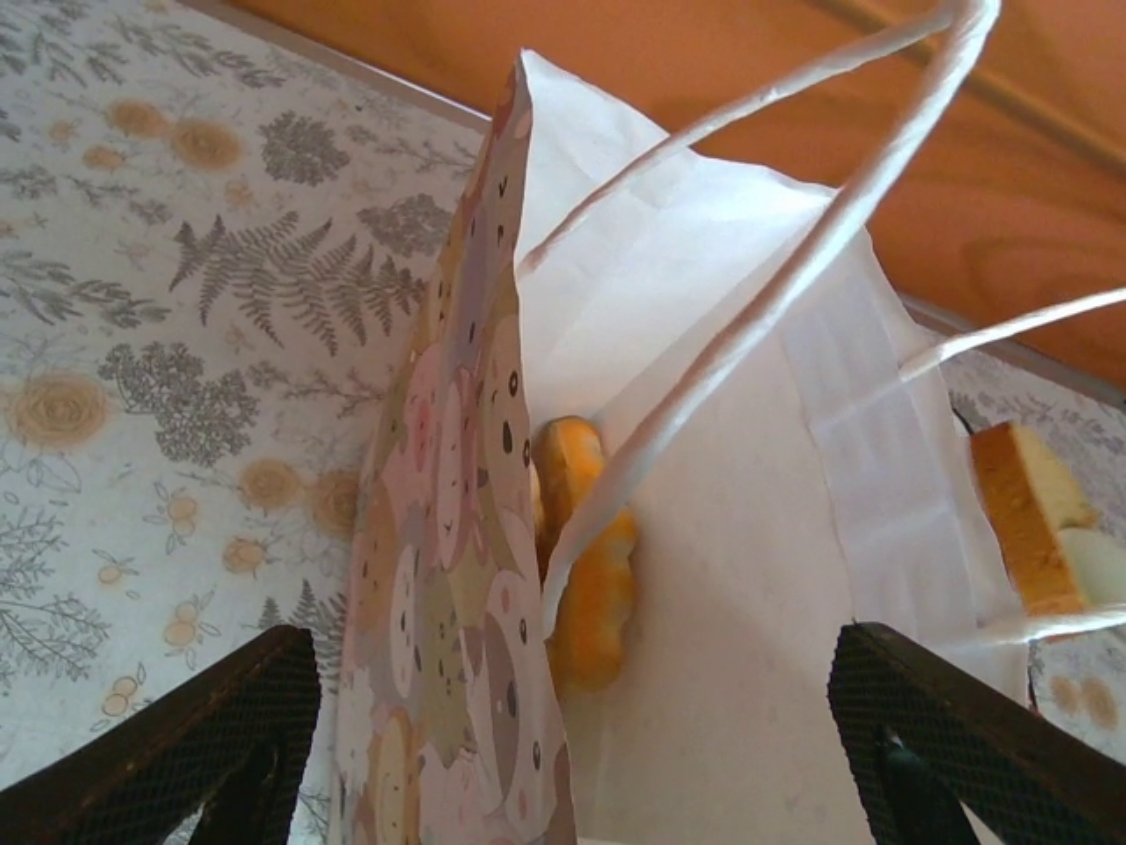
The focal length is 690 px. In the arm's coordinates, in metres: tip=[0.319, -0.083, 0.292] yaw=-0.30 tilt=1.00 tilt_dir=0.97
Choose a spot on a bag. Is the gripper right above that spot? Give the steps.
Bag: pixel (806, 506)
Spot straight below the gripper: (346, 733)
Gap right in the picture ~ 0.127 m
Gap up in the picture ~ 0.070 m
Picture right, in the arm's axes = (cos(yaw), sin(yaw)) = (cos(-0.30), sin(-0.30)) = (0.955, -0.296)
Picture up, in the arm's axes = (-sin(yaw), cos(yaw)) = (0.296, 0.955)
Move = gap right * picture right + gap up * picture up = 0.127 * (0.955, -0.296) + 0.070 * (0.296, 0.955) = (0.142, 0.029) m
Goal = tip + move = (0.319, -0.083) + (0.142, 0.029) = (0.461, -0.054) m
Length of the move = sqrt(0.142**2 + 0.029**2) = 0.145 m
Lined up (within 0.02 m)? 0.145 >= 0.02, so no
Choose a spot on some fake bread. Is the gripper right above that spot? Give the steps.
Fake bread: pixel (584, 650)
Spot straight below the gripper: (346, 733)
Gap right in the picture ~ 0.095 m
Gap up in the picture ~ 0.036 m
Picture right, in the arm's axes = (cos(yaw), sin(yaw)) = (cos(-0.30), sin(-0.30)) = (0.955, -0.296)
Picture up, in the arm's axes = (-sin(yaw), cos(yaw)) = (0.296, 0.955)
Move = gap right * picture right + gap up * picture up = 0.095 * (0.955, -0.296) + 0.036 * (0.296, 0.955) = (0.101, 0.006) m
Goal = tip + move = (0.319, -0.083) + (0.101, 0.006) = (0.420, -0.077) m
Length of the move = sqrt(0.101**2 + 0.006**2) = 0.101 m
Lined up (within 0.02 m)? 0.101 >= 0.02, so no
